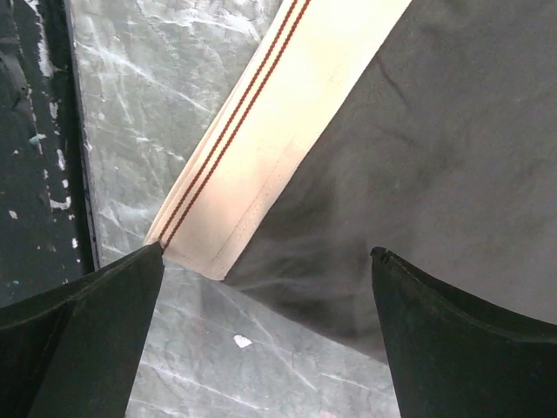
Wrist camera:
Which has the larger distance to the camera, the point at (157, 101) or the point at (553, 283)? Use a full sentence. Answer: Comparing the point at (553, 283) and the point at (157, 101), the more distant object is the point at (553, 283).
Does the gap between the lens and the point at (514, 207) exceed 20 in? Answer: nope
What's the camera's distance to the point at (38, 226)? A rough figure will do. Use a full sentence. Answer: The point at (38, 226) is at a depth of 7 in.
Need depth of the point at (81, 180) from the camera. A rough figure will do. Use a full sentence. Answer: From the viewpoint of this photo, the point at (81, 180) is 7 in away.
